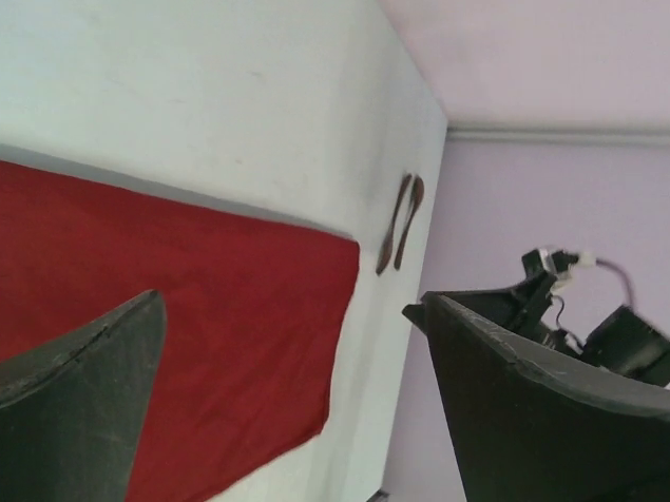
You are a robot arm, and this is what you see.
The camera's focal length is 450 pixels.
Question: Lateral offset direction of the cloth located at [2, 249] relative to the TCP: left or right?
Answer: Measured against the claw, the cloth located at [2, 249] lies left.

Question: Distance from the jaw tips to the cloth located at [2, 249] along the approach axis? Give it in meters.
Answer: Measured along the approach axis, the fingertips are short of the cloth located at [2, 249] by 0.057 meters.

